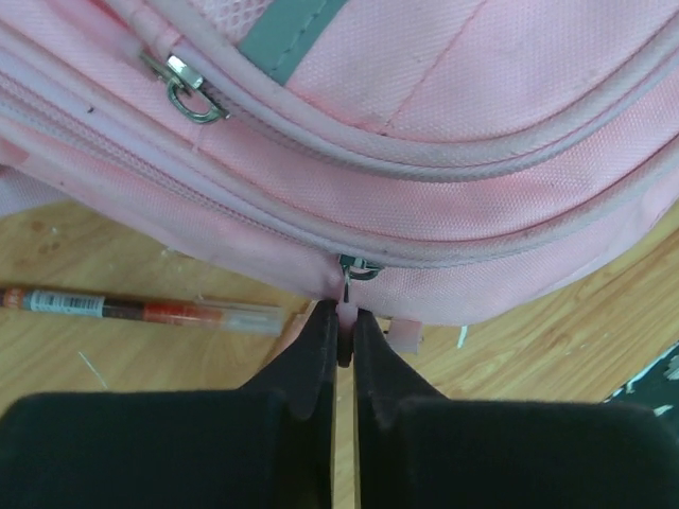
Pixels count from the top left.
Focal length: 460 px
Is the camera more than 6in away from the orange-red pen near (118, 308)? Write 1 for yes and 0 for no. 1
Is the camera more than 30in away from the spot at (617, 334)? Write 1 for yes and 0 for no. 0
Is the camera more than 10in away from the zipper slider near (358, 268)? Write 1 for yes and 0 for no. 0
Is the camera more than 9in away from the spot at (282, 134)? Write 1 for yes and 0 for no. 0
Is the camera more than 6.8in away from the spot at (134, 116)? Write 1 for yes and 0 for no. 0
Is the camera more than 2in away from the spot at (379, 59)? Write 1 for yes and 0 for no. 1
